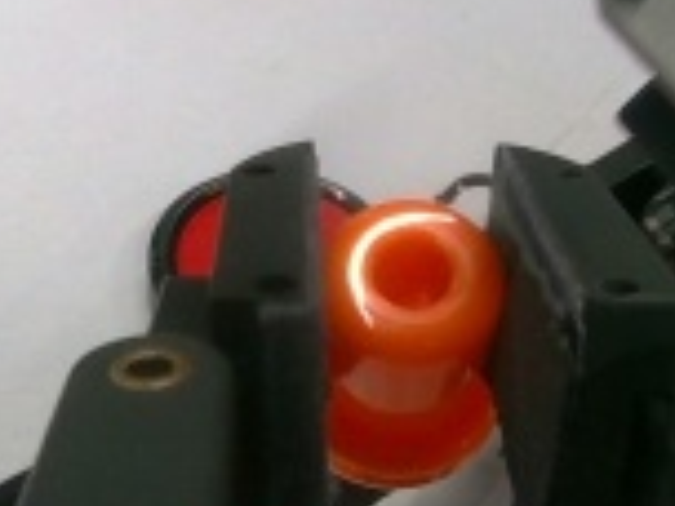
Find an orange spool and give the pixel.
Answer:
(410, 339)

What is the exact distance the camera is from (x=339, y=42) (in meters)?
0.341

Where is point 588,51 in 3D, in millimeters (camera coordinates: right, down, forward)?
(94, -76, 369)

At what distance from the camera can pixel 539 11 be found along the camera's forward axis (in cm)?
38.0

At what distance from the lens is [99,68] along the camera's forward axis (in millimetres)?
306

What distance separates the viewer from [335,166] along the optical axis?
11.78 inches

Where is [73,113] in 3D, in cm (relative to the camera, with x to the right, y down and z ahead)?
(-7.9, -4.1, 29.1)

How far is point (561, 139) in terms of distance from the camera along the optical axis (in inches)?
13.04

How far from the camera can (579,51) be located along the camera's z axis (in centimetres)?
36.8

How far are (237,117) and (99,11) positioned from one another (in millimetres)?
64

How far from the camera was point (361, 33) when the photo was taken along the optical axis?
348 millimetres

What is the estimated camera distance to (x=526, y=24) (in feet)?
1.221

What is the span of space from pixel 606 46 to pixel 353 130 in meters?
0.123
